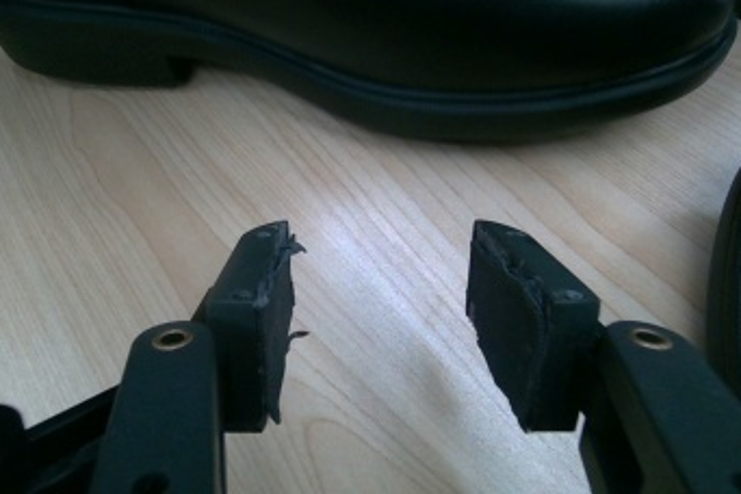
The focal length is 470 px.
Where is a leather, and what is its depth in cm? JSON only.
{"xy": [453, 33], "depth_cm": 14.1}
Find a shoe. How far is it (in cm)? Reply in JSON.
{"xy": [471, 57], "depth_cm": 14.5}
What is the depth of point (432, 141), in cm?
17.8
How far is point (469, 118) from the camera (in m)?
0.158
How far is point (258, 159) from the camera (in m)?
0.180
